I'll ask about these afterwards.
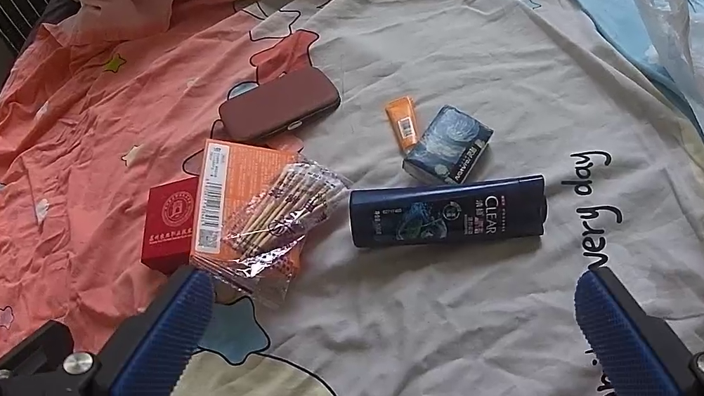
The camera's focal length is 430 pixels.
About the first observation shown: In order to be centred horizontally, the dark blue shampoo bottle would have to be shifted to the left.
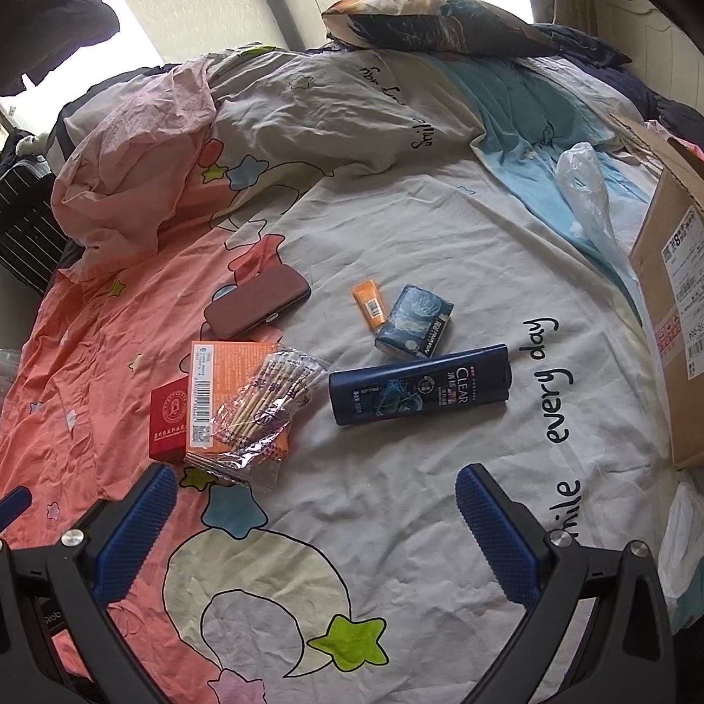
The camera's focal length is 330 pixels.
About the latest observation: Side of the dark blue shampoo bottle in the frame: right.
